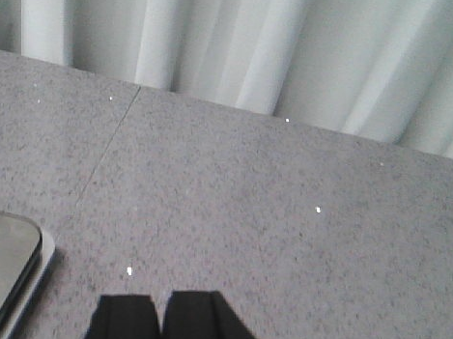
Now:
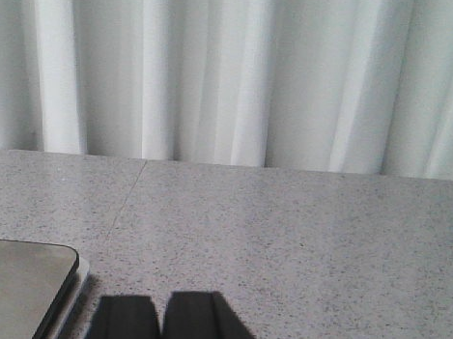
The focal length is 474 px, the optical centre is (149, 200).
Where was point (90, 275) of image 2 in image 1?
[56, 250]
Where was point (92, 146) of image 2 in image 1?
[78, 55]
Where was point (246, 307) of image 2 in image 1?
hidden
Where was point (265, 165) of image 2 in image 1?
[274, 114]
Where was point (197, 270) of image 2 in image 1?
[180, 257]
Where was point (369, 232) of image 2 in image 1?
[376, 225]
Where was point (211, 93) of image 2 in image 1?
[228, 16]
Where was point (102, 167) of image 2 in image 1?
[87, 90]
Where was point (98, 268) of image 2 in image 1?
[65, 240]
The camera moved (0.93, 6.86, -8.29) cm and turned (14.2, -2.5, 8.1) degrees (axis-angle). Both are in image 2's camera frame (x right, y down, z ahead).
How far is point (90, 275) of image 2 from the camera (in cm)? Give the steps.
In image 1: (56, 250)
Lens distortion: small
Corrected for the turn = (56, 250) rotated by (-14.2, 2.5, -8.1) degrees = (89, 386)
Parallax in y = 386 - 275 = 111 px
Pixels from centre = 386 - 200 = 186 px
Depth = (focal length × move down - pixels from centre × move ahead) / parallax = (474 × 6.86 - 186 × (-8.29)) / 111 = (3251.64 - (-1541.94)) / 111 = 4793.58 / 111 = 43.2 cm
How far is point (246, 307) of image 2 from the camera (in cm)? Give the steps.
In image 1: hidden, so can't triangulate
Estimated depth ≈ 40.0 cm
